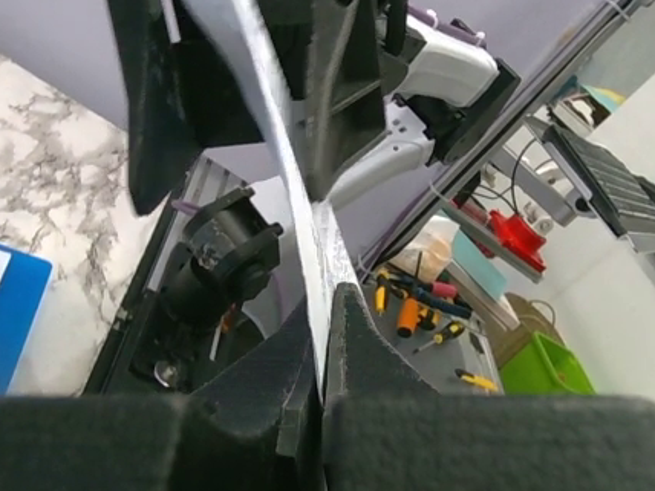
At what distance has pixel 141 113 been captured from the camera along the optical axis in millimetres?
225

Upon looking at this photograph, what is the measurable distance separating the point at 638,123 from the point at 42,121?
306.9 centimetres

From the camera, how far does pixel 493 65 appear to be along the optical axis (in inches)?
21.82

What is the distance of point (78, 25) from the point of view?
753mm

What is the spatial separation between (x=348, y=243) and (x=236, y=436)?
892 mm

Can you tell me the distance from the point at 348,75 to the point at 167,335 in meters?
0.41

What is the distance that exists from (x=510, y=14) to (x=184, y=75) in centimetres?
58.6

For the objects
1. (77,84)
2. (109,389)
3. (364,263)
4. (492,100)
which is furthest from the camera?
(364,263)

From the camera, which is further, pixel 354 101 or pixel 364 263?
pixel 364 263

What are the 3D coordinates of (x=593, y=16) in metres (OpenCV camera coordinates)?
(0.333, -0.287, 0.718)

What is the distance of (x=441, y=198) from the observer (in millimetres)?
869

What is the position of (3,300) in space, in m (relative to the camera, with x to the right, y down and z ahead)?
(-0.264, 0.045, 0.504)

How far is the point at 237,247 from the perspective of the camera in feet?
1.78

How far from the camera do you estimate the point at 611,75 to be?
3.41m

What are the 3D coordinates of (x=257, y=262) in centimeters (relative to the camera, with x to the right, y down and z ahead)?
(-6.3, 1.5, 55.1)

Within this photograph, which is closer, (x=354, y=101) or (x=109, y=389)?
(x=354, y=101)

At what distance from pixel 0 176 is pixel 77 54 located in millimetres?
244

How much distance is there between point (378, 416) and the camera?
0.03m

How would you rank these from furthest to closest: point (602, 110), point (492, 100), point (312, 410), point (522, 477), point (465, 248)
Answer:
1. point (602, 110)
2. point (465, 248)
3. point (492, 100)
4. point (312, 410)
5. point (522, 477)

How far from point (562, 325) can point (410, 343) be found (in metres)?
2.24

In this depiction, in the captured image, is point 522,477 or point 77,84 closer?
point 522,477

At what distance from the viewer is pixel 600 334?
2.66 m

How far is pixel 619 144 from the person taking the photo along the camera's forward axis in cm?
306.4
